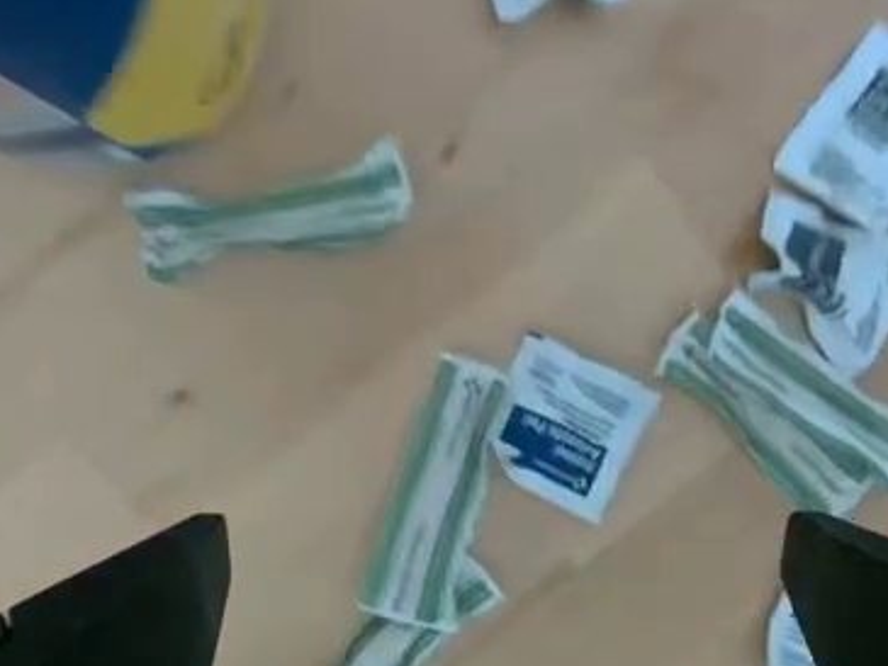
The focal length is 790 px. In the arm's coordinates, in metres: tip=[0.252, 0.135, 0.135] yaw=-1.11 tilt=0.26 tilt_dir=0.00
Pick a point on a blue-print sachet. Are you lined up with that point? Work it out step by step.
Blue-print sachet: pixel (572, 426)
Spot straight below the gripper: (413, 409)
Gap right in the picture ≈ 0.051 m
Gap up in the picture ≈ -0.006 m
Picture right, in the arm's axes = (cos(yaw), sin(yaw)) = (cos(-1.11), sin(-1.11)) = (0.445, -0.896)
Picture up, in the arm's axes = (-sin(yaw), cos(yaw)) = (0.896, 0.445)
Move = gap right · picture right + gap up · picture up = 0.051 · (0.445, -0.896) + (-0.006) · (0.896, 0.445) = (0.017, -0.048) m
New position = tip + move = (0.252, 0.135) + (0.017, -0.048) = (0.269, 0.087) m
Length of the move = √(0.017² + (-0.048)²) = 0.051 m
Lined up (within 0.02 m)? 0.051 ≥ 0.02, so no
